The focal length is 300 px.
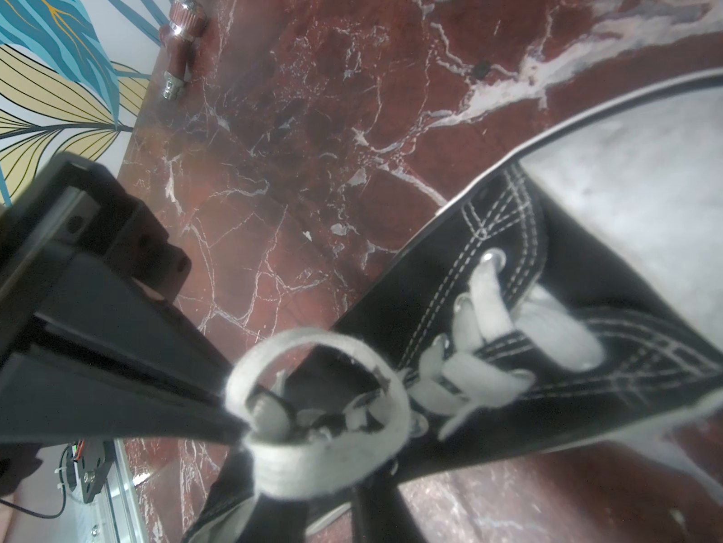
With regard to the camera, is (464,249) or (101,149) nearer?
(464,249)

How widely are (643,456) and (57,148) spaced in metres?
0.726

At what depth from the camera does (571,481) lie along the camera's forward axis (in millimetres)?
118

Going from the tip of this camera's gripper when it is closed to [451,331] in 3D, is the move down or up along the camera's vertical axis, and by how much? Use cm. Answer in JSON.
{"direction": "up", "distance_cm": 3.0}

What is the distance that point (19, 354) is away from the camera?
68mm

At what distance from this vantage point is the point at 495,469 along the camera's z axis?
0.427 ft

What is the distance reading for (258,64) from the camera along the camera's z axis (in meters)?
0.274

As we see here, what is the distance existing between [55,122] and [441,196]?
627 millimetres

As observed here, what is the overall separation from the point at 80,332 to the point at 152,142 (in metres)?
0.440

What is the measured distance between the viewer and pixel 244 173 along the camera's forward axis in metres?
0.260

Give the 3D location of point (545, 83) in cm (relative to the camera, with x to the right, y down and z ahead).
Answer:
(7.9, -7.6, 14.1)

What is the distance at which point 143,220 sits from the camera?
11.3cm

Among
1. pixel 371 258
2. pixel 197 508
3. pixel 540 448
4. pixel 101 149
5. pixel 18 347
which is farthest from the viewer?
pixel 101 149

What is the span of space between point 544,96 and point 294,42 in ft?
0.665

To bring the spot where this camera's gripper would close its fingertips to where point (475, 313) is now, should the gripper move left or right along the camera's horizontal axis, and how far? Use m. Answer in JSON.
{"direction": "right", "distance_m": 0.047}

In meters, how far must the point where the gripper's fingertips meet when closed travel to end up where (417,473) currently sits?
0.040

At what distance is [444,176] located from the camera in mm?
160

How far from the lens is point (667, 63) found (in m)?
0.121

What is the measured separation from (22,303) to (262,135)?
0.217m

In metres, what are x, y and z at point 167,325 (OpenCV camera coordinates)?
(-0.058, 0.015, 0.085)

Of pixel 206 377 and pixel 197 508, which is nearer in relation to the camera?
pixel 206 377

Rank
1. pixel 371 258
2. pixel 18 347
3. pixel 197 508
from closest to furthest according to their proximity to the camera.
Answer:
1. pixel 18 347
2. pixel 371 258
3. pixel 197 508

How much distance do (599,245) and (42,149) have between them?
698 mm

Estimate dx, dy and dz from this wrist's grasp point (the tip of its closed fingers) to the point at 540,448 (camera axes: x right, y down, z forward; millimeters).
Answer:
(64, 0, 5)

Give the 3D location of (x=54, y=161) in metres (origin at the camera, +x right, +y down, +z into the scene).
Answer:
(-0.101, -0.034, 0.089)

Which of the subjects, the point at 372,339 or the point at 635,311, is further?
the point at 372,339

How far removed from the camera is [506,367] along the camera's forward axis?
0.297 feet
